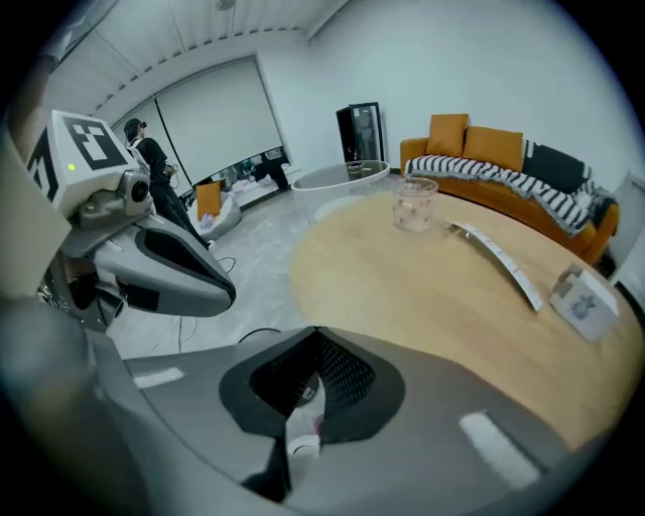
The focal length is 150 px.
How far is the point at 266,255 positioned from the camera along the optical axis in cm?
121.6

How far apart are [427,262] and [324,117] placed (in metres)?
3.20

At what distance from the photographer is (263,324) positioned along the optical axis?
72.9 cm

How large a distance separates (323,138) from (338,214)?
2.88 meters

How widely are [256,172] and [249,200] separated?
1.624 ft

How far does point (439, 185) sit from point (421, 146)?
0.50 metres

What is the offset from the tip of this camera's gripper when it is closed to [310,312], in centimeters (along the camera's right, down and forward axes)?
(-0.6, 3.3, 11.1)

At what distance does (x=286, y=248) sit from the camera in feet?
3.99

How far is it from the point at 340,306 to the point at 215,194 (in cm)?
254.4

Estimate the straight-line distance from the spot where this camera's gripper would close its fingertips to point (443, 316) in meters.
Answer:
0.17

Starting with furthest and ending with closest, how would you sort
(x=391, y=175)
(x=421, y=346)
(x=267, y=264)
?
(x=391, y=175) > (x=267, y=264) > (x=421, y=346)

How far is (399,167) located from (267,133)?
7.461 feet

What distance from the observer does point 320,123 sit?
227.0 centimetres

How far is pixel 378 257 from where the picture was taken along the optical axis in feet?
0.87

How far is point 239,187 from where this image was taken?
2330 millimetres

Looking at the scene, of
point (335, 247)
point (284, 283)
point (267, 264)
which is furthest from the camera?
point (267, 264)

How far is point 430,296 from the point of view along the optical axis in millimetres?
183

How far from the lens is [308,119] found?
216.2cm

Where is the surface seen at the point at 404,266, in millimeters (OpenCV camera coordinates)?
(141, 20, 235)

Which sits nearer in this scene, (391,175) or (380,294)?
(380,294)

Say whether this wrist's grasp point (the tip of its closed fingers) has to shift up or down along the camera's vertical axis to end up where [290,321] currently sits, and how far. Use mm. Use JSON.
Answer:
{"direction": "down", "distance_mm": 276}

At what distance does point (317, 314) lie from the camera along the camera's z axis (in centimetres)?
21.2

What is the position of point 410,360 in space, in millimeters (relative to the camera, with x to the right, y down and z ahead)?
(45, 53, 61)

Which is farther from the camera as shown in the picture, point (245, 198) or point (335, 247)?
point (245, 198)

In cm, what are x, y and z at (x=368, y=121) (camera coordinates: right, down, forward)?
(65.9, -181.0, 163.5)

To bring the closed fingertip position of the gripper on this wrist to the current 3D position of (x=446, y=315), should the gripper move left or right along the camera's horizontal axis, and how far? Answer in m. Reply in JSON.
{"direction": "right", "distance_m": 0.170}

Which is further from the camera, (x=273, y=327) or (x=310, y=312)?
(x=273, y=327)
